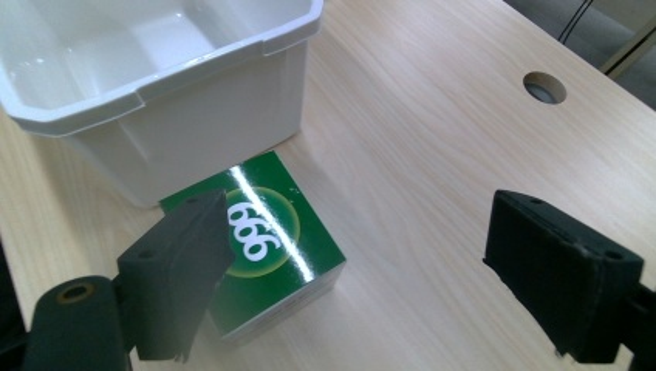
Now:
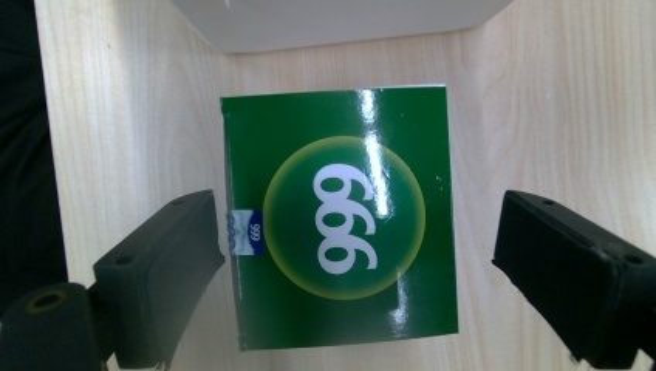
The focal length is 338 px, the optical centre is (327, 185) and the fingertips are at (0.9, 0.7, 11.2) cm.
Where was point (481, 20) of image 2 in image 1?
[297, 128]
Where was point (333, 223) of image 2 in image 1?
[246, 234]
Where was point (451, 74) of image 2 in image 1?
[297, 162]
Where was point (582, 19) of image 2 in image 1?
[350, 109]
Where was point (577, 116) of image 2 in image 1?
[379, 151]
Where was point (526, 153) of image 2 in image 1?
[366, 182]
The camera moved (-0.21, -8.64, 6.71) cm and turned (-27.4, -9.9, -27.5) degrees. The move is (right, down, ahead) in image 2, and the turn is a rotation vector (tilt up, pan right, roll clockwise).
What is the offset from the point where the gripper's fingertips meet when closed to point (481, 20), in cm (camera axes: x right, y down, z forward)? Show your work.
In image 1: (297, 128)
Lens distortion: small
With the camera's turn undone = (297, 128) rotated by (27.4, 9.9, 27.5) degrees = (437, -58)
Parallax in y = -58 - 20 = -78 px
Pixels from centre = -58 - 185 = -243 px
Depth = (focal length * move down - pixels from centre * move ahead) / parallax = (338 * (-8.64) - (-243) * 6.71) / (-78) = (-2920.32 - (-1630.53)) / (-78) = -1289.79 / (-78) = 16.5 cm
Right of the camera = (x - centre x) * depth / focal length = (481 - 327) * 16.5 / 338 = 7.5 cm
Down from the camera = (y - centre y) * depth / focal length = (20 - 185) * 16.5 / 338 = -8.1 cm
Offset = (right, down, depth) - fingertips = (7.5, -8.1, 16.5) - (0.9, 0.7, 11.2) = (6.6, -8.8, 5.3) cm
Between the fingers? no
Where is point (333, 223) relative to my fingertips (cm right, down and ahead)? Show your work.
In image 1: (246, 234)
Lens distortion: small
With the camera's turn undone = (246, 234) rotated by (27.4, 9.9, 27.5) degrees = (327, 43)
Parallax in y = 43 - 223 = -180 px
Pixels from centre = 43 - 185 = -142 px
Depth = (focal length * move down - pixels from centre * move ahead) / parallax = (338 * (-8.64) - (-142) * 6.71) / (-180) = (-2920.32 - (-952.82)) / (-180) = -1967.5 / (-180) = 10.9 cm
Right of the camera = (x - centre x) * depth / focal length = (333 - 327) * 10.9 / 338 = 0.2 cm
Down from the camera = (y - centre y) * depth / focal length = (223 - 185) * 10.9 / 338 = 1.2 cm
Offset = (right, down, depth) - fingertips = (0.2, 1.2, 10.9) - (0.9, 0.7, 11.2) = (-0.7, 0.5, -0.3) cm
Between the fingers? yes
